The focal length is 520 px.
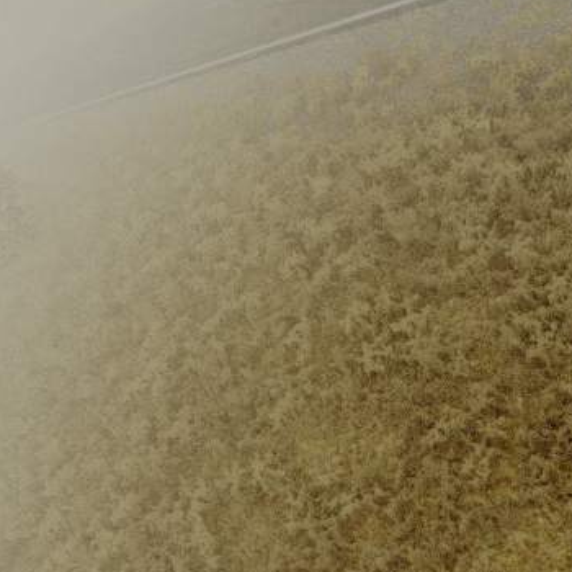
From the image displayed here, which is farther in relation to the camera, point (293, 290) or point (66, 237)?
point (66, 237)

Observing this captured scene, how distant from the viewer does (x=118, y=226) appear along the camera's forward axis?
1417cm

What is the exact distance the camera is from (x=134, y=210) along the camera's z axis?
14459 mm

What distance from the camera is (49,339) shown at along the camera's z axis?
13.2m

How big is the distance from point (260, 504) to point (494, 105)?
26.6 ft

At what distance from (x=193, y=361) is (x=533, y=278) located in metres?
5.53

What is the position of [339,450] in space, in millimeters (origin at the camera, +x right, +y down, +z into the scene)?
(758, 2459, 7741)

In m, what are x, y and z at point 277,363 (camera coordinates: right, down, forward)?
(-0.20, 1.41, 9.28)

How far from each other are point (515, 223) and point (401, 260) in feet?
6.02

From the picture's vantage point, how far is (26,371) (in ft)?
42.0

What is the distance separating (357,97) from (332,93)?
62 cm

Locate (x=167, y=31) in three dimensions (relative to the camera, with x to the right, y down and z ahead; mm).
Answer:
(-4839, -10082, 21259)

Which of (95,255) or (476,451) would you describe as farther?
(95,255)

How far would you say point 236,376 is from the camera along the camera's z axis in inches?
370

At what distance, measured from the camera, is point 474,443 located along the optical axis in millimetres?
6466

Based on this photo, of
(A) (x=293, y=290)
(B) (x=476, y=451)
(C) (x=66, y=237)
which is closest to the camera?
(B) (x=476, y=451)

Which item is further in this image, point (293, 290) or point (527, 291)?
point (293, 290)

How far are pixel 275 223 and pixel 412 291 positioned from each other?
384 cm

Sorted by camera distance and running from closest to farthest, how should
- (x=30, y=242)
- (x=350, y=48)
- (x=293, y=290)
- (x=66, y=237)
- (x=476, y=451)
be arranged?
(x=476, y=451), (x=293, y=290), (x=350, y=48), (x=66, y=237), (x=30, y=242)

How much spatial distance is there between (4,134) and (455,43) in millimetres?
24589

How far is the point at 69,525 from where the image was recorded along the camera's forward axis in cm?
921

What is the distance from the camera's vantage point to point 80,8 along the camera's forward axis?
31189mm

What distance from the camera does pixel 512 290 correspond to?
296 inches
